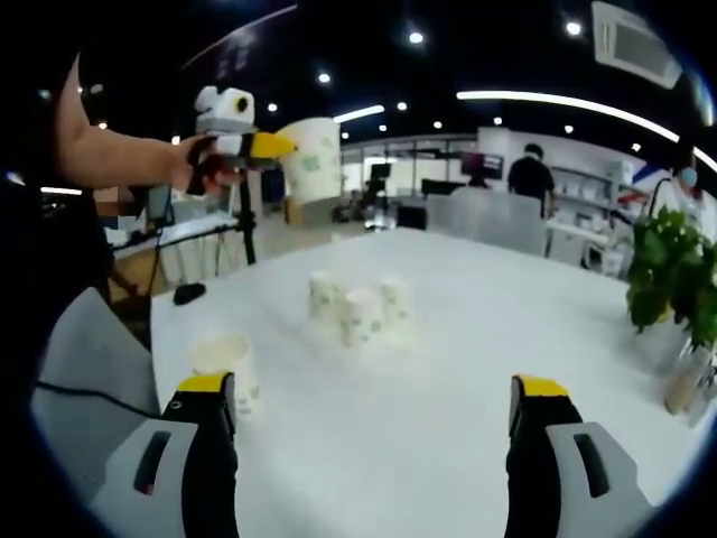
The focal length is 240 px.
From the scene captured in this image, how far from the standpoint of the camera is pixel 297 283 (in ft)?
1.904

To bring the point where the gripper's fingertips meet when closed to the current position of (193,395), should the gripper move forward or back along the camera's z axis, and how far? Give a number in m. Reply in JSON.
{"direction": "back", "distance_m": 0.062}

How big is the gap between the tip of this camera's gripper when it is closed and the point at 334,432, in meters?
0.148

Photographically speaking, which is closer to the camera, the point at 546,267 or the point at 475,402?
the point at 475,402

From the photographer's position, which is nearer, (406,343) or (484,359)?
(484,359)

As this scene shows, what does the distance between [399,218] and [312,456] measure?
4.879 meters

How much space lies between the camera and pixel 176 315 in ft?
1.288

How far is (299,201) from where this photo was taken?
234 millimetres

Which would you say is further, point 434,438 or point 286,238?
point 286,238

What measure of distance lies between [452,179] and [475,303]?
17.496 feet

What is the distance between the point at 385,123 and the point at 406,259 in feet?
19.047

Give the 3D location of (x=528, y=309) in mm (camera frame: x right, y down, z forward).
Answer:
(353, 84, 442)

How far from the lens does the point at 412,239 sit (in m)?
1.042

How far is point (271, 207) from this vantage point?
18.283ft

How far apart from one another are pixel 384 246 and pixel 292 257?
354mm

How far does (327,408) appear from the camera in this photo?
0.785 feet

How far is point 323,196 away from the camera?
0.234 meters

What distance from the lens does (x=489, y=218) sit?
3.317 feet

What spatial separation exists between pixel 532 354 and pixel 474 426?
0.605 ft

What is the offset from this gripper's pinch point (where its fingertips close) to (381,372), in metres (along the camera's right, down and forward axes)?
(0.004, 0.080, 0.172)

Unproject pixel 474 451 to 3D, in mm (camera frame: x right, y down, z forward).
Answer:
(107, 183, 175)

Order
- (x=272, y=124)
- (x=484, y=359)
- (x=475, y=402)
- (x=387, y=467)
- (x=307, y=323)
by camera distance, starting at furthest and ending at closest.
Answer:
(x=272, y=124)
(x=307, y=323)
(x=484, y=359)
(x=475, y=402)
(x=387, y=467)

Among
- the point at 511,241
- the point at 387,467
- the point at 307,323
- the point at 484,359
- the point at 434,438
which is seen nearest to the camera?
the point at 387,467

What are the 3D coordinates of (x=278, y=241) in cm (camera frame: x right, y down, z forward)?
(-175.6, -59.3, 428.4)

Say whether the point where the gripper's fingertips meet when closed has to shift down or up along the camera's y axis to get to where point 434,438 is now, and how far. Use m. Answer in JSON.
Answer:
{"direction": "down", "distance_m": 0.119}

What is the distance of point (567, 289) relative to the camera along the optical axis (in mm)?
533

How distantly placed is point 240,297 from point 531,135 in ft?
17.456
